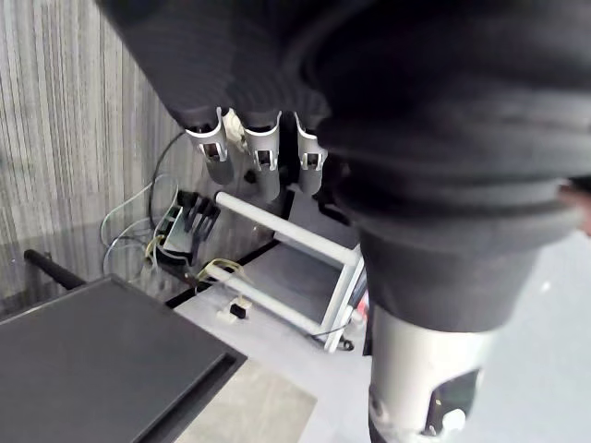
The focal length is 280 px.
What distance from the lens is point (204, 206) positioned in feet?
3.615

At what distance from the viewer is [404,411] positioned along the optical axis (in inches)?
2.98

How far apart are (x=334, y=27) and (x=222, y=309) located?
1293mm

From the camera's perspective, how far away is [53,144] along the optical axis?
0.654 meters

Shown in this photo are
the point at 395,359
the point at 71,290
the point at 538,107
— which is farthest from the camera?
the point at 71,290

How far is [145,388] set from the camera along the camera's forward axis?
0.430 metres

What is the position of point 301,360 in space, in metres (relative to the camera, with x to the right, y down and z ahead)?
(-0.012, 0.522, 1.117)

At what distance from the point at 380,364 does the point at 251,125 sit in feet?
0.413

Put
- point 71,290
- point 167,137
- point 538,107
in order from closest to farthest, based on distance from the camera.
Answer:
point 538,107 < point 71,290 < point 167,137

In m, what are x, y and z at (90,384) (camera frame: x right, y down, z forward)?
(-0.323, 0.232, 0.416)

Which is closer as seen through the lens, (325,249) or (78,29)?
(78,29)

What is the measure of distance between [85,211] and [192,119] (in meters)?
0.886

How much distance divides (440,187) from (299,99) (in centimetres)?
4.1

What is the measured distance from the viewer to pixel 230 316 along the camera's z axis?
1.208m

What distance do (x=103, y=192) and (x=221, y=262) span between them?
667 mm

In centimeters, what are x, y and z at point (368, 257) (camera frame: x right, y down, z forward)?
(1.6, 0.7, 6.9)

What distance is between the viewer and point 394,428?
0.089 meters

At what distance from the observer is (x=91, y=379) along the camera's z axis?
422mm

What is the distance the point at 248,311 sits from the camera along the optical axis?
4.144 ft

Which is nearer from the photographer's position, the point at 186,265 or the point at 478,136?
the point at 478,136

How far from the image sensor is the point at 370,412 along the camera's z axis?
99 millimetres

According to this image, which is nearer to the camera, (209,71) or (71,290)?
(209,71)

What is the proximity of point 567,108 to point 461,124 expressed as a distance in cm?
1.8
